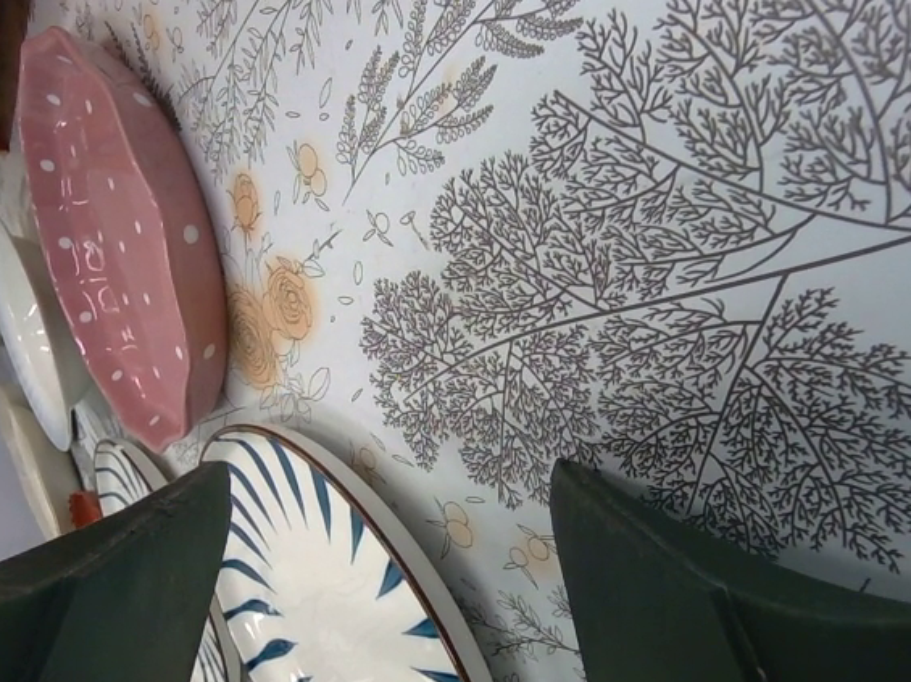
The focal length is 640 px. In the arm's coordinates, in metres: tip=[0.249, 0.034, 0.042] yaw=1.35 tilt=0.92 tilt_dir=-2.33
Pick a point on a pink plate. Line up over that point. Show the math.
Pink plate: pixel (124, 226)
Spot straight below the gripper: (483, 431)
Gap right in the picture ≈ -0.214 m
Gap up in the picture ≈ 0.025 m
Picture right, in the arm's axes = (cos(yaw), sin(yaw)) = (cos(1.35), sin(1.35)) = (0.219, 0.976)
Picture up, in the arm's axes = (-sin(yaw), cos(yaw)) = (-0.976, 0.219)
Move = gap right × picture right + gap up × picture up = -0.214 × (0.219, 0.976) + 0.025 × (-0.976, 0.219) = (-0.071, -0.203) m
Goal = tip + move = (0.249, 0.034) + (-0.071, -0.203) = (0.178, -0.169) m
Distance to move = √((-0.071)² + (-0.203)²) = 0.215 m
Lined up to begin with (within 0.02 m)? 0.215 ≥ 0.02, so no
